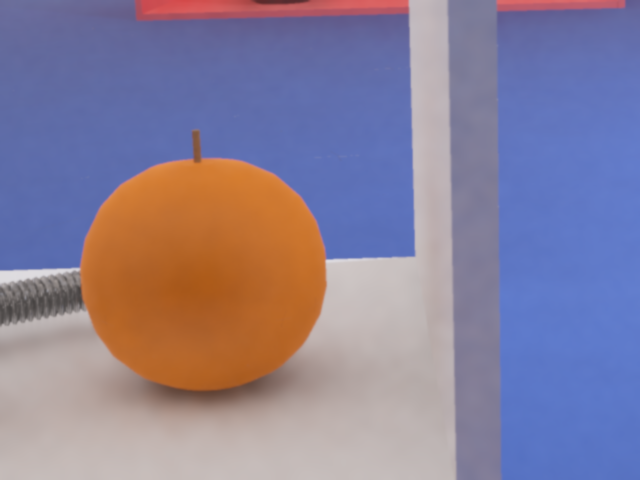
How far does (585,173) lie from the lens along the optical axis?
0.805m

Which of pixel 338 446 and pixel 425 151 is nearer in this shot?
pixel 338 446

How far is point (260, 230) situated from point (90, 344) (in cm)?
11.0

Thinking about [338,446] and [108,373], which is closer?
[338,446]

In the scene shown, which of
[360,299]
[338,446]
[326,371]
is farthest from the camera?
[360,299]

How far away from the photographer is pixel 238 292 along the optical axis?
42.6 cm

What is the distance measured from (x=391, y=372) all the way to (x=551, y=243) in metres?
0.214

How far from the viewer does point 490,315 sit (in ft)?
1.208

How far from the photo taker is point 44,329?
20.91 inches

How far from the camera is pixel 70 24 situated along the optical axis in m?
1.702

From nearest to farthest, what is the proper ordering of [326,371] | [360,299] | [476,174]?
[476,174]
[326,371]
[360,299]

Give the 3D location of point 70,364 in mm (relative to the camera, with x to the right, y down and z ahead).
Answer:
(-85, 43, 492)

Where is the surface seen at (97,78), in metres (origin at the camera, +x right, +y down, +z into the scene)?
(-0.193, -0.140, 1.251)

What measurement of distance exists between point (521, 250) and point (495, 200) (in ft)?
0.978

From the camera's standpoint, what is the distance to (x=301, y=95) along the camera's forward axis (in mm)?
1114

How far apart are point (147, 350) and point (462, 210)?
122 mm

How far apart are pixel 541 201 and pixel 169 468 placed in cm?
38.4

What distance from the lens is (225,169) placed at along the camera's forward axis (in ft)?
1.468

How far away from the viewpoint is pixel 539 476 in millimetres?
417

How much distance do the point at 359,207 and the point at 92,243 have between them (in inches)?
12.50

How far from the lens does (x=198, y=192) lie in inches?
17.10

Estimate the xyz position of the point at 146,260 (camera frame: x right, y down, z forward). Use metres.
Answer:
(-0.051, 0.006, 0.427)

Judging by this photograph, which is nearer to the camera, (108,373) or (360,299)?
(108,373)
